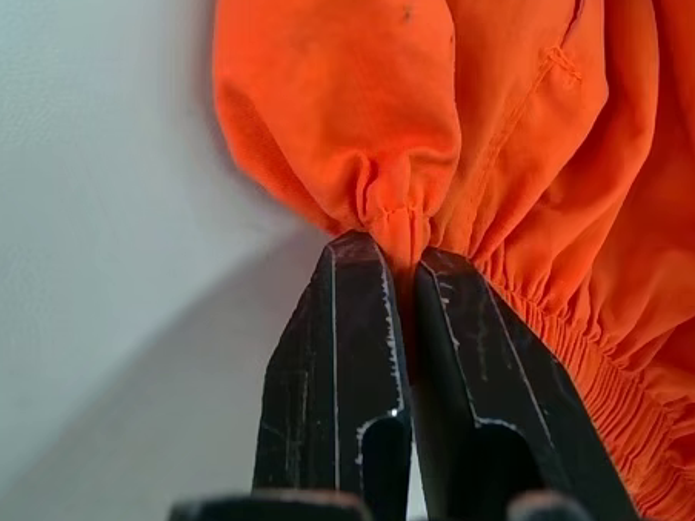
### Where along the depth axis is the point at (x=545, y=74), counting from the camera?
In camera coordinates, the point at (x=545, y=74) has a depth of 10.1 centimeters.

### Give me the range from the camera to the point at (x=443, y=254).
Relative to the camera, the point at (x=443, y=254) sits at a depth of 8.7 centimeters.

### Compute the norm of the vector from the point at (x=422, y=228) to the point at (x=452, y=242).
The Euclidean distance from the point at (x=422, y=228) to the point at (x=452, y=242) measures 1.3 centimeters.

